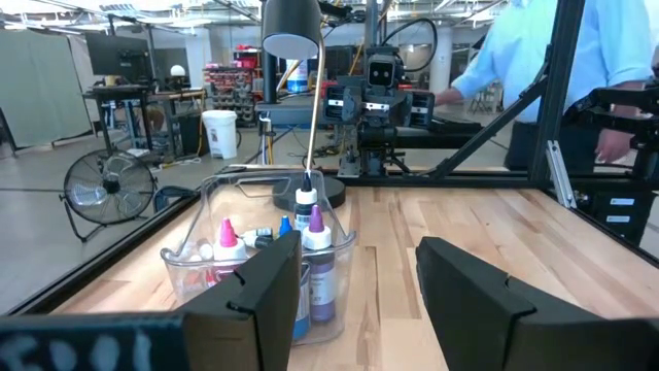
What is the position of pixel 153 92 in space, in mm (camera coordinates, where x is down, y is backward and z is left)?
(-1002, -3425, 1851)

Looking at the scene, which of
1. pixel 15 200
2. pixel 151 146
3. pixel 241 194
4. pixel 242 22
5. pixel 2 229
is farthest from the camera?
pixel 242 22

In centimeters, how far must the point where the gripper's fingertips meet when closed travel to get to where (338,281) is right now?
22.2

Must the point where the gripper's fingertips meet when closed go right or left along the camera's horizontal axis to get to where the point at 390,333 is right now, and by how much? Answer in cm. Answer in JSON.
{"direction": "right", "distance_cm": 4.7}

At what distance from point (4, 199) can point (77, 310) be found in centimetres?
344.3

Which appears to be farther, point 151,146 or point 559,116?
point 151,146

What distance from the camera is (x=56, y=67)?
308.8 cm

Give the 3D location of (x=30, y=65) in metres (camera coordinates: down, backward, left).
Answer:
(-1.095, -2.925, 2.679)

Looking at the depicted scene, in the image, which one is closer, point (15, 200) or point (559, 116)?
point (559, 116)

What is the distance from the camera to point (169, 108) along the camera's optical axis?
3422 mm

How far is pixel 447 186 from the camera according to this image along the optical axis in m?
0.687

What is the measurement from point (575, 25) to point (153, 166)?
138.66 inches

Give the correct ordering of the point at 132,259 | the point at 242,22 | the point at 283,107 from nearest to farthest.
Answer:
the point at 132,259 < the point at 283,107 < the point at 242,22

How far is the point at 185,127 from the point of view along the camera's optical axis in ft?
11.573

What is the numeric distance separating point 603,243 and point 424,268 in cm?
50.7

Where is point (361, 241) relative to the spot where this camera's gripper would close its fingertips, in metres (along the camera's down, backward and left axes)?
(0.059, -0.389, -0.034)

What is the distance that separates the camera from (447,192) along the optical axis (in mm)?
662

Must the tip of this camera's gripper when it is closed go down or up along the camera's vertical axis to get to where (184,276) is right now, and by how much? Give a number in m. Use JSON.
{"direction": "down", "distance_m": 0.055}

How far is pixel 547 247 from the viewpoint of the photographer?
0.459 meters

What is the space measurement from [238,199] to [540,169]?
58.7 cm

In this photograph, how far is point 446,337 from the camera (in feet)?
0.280

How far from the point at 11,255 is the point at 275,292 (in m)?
2.739

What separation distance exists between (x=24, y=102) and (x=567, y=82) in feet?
12.898

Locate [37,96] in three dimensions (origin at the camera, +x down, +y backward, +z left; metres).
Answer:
(-0.837, -2.976, 2.664)

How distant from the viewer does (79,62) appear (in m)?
3.351

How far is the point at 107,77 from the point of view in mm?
3072

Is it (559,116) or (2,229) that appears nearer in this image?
(559,116)
